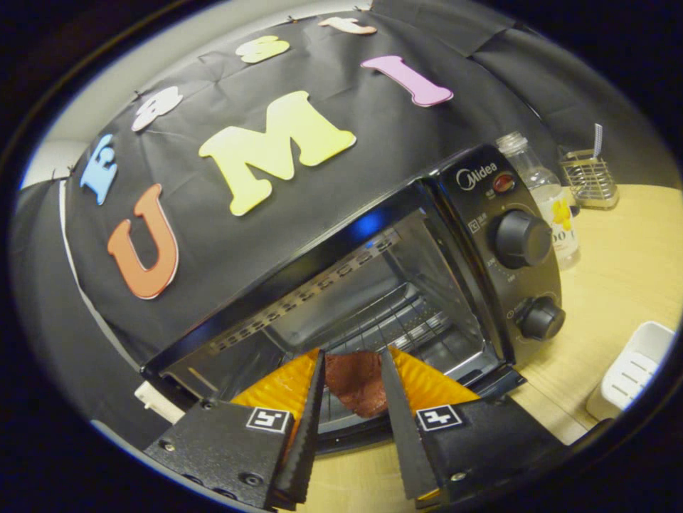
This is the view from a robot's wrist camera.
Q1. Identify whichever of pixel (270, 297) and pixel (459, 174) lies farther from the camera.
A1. pixel (270, 297)

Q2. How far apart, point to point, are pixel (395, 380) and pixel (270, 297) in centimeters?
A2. 8.2

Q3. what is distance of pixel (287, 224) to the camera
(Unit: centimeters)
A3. 48.4

